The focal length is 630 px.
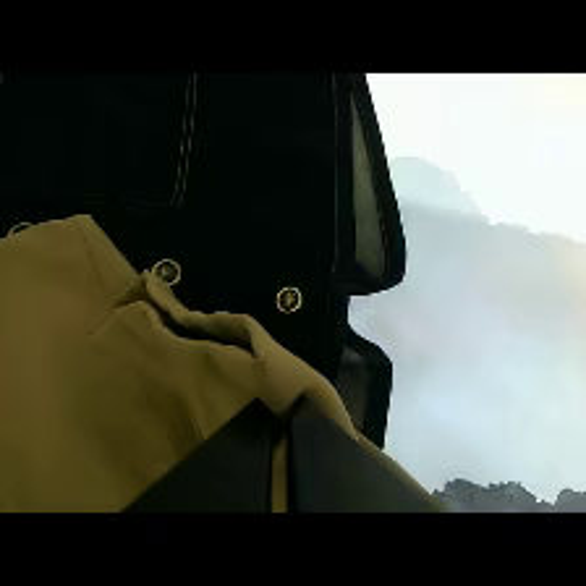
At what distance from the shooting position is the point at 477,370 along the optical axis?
0.505m

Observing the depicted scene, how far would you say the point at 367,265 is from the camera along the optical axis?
0.471m

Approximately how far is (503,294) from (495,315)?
0.070ft

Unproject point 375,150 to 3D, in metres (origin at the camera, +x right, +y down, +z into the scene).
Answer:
(0.084, -0.126, 0.516)

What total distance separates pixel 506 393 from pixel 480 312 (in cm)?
6.9

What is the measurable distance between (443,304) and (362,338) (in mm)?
99

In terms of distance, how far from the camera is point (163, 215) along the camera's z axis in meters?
0.439

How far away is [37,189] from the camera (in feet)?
1.406

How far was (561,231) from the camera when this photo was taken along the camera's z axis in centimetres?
56.6

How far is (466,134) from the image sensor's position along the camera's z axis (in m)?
0.570

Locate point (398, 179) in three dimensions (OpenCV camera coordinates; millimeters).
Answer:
(108, -106, 536)

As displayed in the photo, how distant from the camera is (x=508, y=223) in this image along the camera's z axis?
0.554 m

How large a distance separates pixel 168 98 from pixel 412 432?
31.0 centimetres

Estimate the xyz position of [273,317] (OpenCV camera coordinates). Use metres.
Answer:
(0.000, 0.010, 0.433)

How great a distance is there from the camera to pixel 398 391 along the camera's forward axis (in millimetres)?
483

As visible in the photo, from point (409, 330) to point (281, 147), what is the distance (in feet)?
0.573

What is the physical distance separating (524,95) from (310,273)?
0.318 metres

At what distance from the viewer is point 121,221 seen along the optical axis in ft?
1.419
